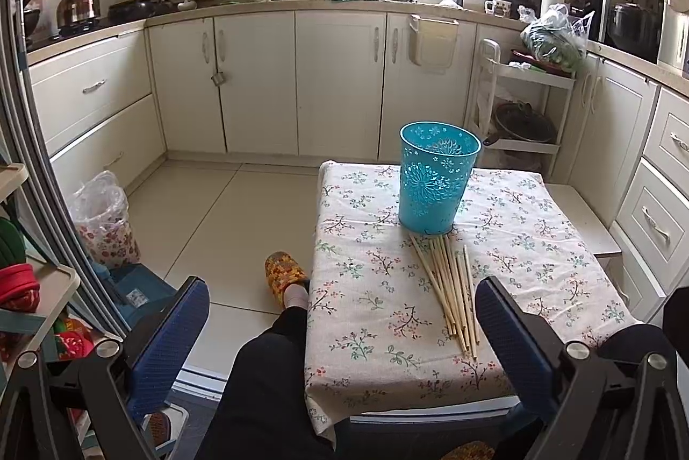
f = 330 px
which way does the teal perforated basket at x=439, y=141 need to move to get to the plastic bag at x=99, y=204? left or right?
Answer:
Left
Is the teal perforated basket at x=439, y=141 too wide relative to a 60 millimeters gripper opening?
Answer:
Yep
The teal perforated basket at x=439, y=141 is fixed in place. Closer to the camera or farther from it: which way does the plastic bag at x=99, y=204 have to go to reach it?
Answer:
Closer
